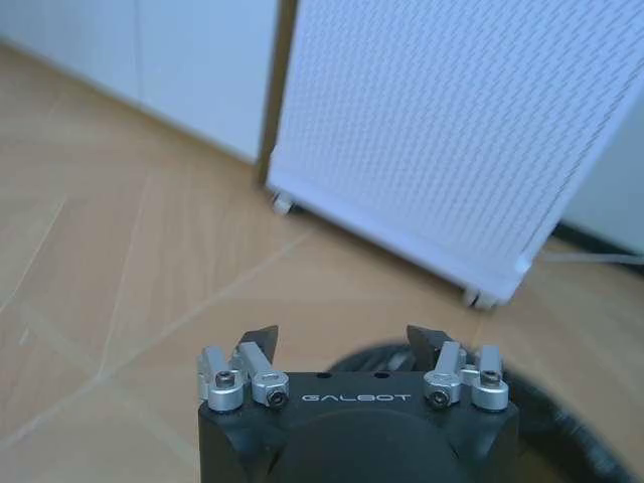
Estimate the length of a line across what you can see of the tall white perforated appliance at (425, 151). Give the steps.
Actual span ≈ 57.5 cm
Edges: (274, 151), (601, 151)
Span in the image = 601 - 274 = 327 px
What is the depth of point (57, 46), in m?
1.129
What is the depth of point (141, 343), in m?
0.544
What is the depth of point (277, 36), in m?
0.762
